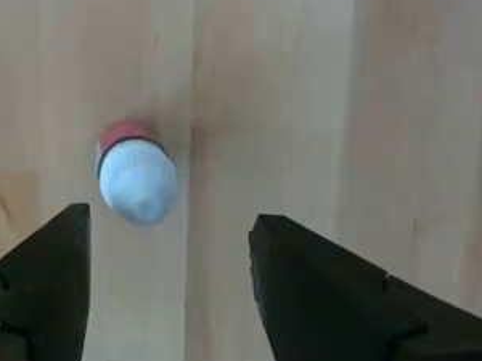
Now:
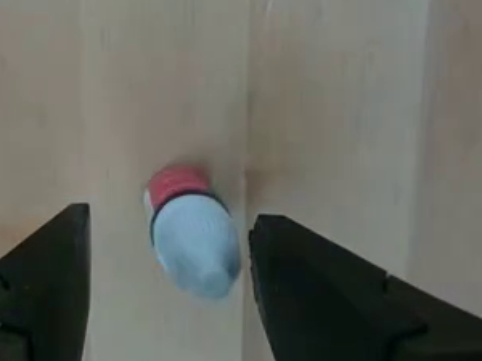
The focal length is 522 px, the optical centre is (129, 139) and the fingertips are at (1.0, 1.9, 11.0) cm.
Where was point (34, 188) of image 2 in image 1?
out of view
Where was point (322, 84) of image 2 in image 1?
[261, 49]
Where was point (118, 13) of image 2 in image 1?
out of view
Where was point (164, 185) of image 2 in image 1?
[113, 132]
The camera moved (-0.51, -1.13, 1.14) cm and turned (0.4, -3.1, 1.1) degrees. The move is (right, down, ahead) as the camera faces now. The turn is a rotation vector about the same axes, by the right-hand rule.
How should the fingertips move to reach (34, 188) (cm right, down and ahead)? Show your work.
Match in image 1: out of view, so can't triangulate
Depth by eye ~ 13.7 cm
Right of the camera = (x - centre x) * depth / focal length = (34 - 129) * 13.7 / 522 = -2.5 cm
Down from the camera = (y - centre y) * depth / focal length = (188 - 139) * 13.7 / 522 = 1.3 cm
From the fingertips = (right, down, depth) - fingertips = (-2.5, 1.3, 13.7) - (1.0, 1.9, 11.0) = (-3.5, -0.6, 2.7) cm
Between the fingers? no
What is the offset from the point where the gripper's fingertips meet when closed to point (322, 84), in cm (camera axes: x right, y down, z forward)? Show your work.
Match in image 1: (261, 49)
Lens distortion: small
Without the rotation = (261, 49) rotated by (-0.4, 3.1, -1.1) degrees = (290, 49)
Parallax in y = 49 - 84 = -35 px
Pixels from centre = 49 - 139 = -90 px
Depth = (focal length * move down - pixels from centre * move ahead) / parallax = (522 * (-1.13) - (-90) * 1.14) / (-35) = (-589.86 - (-102.6)) / (-35) = -487.26 / (-35) = 13.9 cm
Right of the camera = (x - centre x) * depth / focal length = (322 - 129) * 13.9 / 522 = 5.1 cm
Down from the camera = (y - centre y) * depth / focal length = (84 - 139) * 13.9 / 522 = -1.5 cm
From the fingertips = (right, down, depth) - fingertips = (5.1, -1.5, 13.9) - (1.0, 1.9, 11.0) = (4.1, -3.4, 2.9) cm
Between the fingers? no
